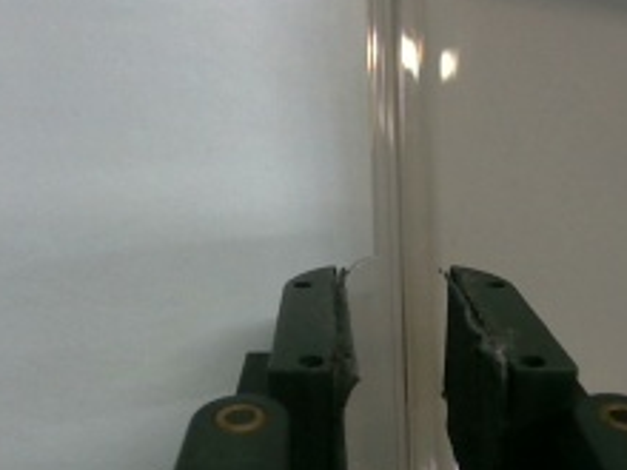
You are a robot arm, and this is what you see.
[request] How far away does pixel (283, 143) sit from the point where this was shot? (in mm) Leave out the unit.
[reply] 126
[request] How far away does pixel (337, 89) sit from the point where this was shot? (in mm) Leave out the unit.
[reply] 124
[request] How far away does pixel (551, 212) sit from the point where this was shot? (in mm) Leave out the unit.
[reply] 143
